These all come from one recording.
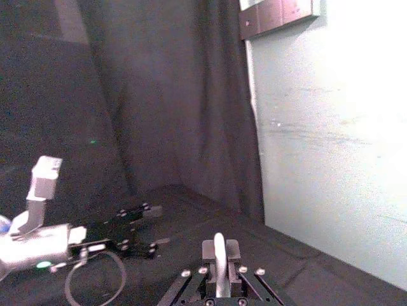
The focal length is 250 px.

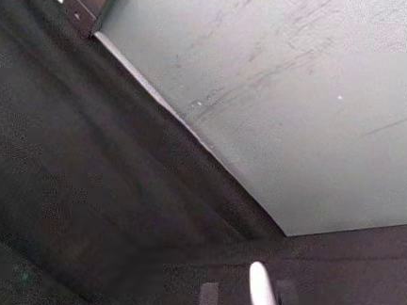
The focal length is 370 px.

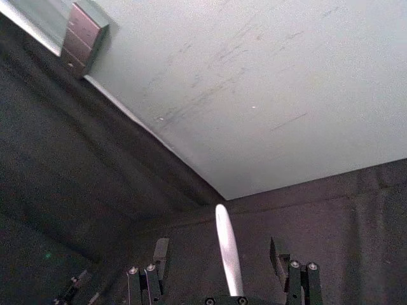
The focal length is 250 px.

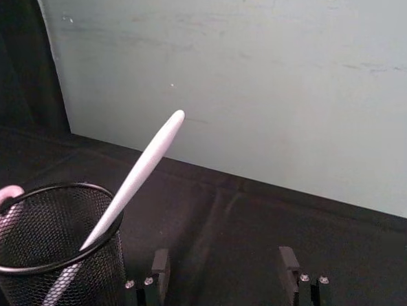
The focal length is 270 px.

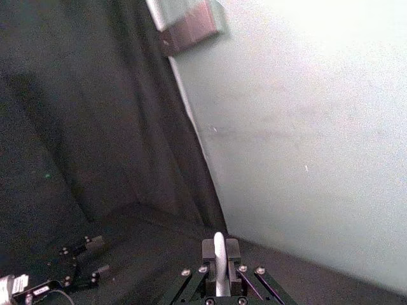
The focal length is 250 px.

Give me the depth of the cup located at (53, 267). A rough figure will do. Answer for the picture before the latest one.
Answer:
16 cm.
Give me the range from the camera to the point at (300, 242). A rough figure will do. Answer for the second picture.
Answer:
49 cm.
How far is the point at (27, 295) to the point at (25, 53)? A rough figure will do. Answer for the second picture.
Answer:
53 cm.
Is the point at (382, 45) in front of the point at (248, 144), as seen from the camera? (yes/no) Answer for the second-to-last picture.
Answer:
Yes.
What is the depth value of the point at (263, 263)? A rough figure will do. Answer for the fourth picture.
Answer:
29 cm.
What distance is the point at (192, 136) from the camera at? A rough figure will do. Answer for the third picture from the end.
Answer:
91 cm.
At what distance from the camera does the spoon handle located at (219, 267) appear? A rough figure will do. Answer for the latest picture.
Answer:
13 cm.
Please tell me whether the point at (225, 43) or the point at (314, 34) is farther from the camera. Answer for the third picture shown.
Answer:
The point at (225, 43).
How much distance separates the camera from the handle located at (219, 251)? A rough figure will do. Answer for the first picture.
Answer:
14 cm.
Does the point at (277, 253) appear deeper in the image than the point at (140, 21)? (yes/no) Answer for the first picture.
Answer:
No.
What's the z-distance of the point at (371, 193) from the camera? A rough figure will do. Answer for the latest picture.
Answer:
63 cm.
